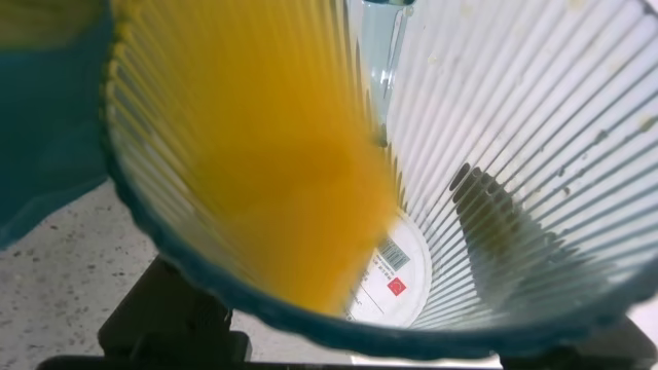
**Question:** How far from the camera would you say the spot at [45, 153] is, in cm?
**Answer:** Approximately 14.6 cm

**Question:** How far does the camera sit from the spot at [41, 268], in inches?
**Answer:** Approximately 6.1 in

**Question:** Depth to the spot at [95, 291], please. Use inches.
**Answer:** Approximately 7.1 in

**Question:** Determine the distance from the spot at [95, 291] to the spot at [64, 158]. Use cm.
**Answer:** Approximately 7.6 cm

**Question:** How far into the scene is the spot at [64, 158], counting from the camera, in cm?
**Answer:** Approximately 15.2 cm

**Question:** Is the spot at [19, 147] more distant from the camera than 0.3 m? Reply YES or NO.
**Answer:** NO

